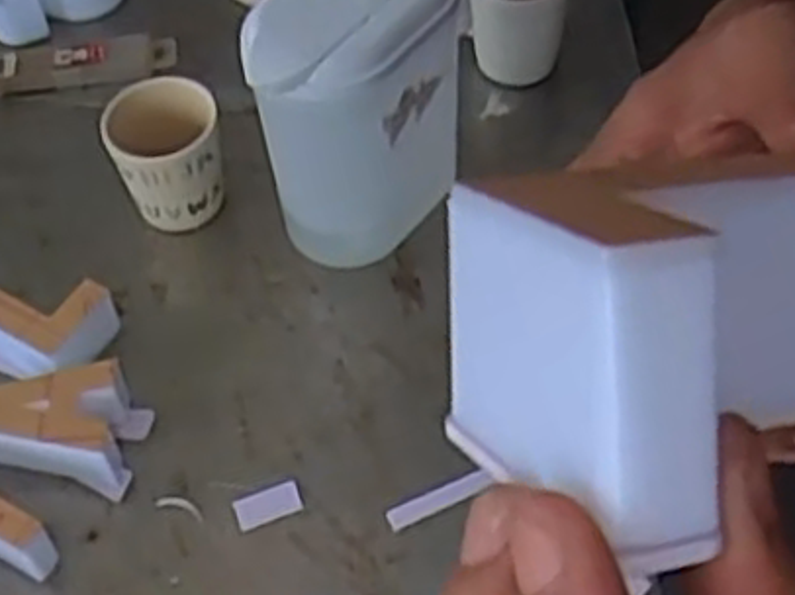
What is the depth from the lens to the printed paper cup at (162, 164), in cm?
79.5
